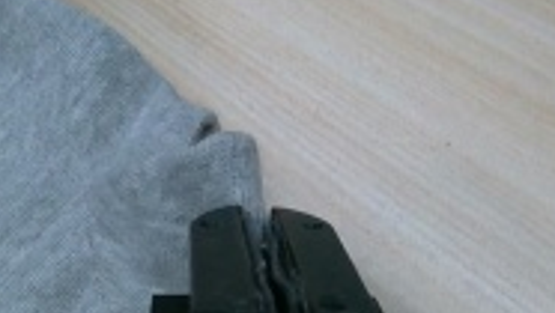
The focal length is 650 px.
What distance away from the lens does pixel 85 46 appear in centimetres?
17.3

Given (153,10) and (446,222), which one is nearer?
(446,222)

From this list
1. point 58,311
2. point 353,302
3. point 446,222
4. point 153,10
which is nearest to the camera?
point 353,302

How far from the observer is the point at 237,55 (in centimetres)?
18.6

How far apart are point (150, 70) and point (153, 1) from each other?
3.4 cm

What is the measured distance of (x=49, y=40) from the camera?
175 mm

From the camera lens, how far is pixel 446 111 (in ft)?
0.563

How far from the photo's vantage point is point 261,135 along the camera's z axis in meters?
0.172

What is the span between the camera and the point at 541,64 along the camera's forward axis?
178mm

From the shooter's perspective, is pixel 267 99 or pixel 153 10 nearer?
pixel 267 99

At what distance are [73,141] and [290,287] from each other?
0.101 meters

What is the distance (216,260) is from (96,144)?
9.0 centimetres

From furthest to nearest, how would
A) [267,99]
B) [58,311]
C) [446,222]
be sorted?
[267,99] > [446,222] > [58,311]

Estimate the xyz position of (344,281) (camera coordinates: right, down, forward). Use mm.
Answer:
(8, 16, 81)

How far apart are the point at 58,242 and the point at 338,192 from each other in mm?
69

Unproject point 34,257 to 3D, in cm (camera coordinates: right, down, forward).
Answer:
(-5.8, 2.4, 14.8)

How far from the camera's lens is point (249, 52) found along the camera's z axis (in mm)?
186

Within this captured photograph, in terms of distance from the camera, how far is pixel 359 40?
0.186 meters

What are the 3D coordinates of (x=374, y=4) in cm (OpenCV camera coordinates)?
(2.6, -4.2, 19.3)

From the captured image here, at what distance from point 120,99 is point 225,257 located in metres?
0.094

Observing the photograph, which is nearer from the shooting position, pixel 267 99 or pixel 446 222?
pixel 446 222

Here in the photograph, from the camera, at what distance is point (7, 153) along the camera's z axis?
166 mm

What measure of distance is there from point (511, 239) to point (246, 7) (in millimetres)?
98
